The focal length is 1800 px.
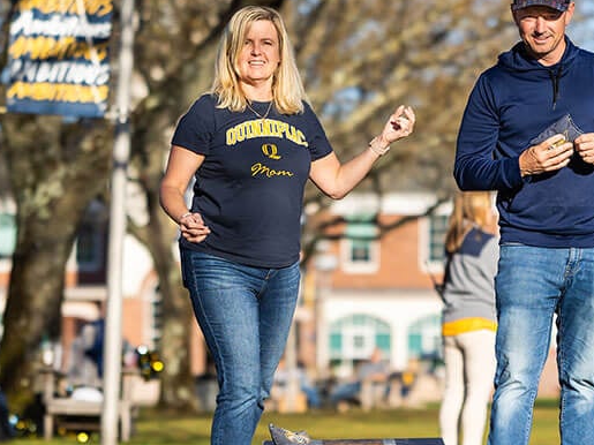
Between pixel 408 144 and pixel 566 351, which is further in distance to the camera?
pixel 408 144

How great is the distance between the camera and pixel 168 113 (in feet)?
79.5

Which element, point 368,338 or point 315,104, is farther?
point 368,338

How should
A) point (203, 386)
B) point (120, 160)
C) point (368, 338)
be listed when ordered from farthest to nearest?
point (368, 338) → point (203, 386) → point (120, 160)

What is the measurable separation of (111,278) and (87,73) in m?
1.73

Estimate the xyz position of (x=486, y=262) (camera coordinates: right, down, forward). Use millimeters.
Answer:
(1226, 258, 11619)

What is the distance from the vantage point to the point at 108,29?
1540 cm

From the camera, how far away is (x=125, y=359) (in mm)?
30826

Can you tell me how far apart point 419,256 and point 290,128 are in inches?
2366

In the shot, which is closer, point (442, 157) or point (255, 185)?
point (255, 185)

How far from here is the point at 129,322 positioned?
6495cm

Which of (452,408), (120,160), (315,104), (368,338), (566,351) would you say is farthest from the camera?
(368,338)

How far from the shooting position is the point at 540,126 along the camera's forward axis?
750cm

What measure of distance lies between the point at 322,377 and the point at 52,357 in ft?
74.8

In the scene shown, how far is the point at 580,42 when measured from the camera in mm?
26298

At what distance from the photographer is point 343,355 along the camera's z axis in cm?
6698

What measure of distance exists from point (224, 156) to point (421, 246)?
59854 millimetres

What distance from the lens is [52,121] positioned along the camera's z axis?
67.2ft

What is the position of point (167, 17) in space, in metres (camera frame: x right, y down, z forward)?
(-2.16, -3.43, 30.33)

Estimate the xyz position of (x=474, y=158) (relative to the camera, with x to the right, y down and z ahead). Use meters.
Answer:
(0.75, -0.27, 7.56)

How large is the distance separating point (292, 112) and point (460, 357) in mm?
4355

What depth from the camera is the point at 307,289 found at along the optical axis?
52.7 metres

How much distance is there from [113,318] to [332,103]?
16.4 m
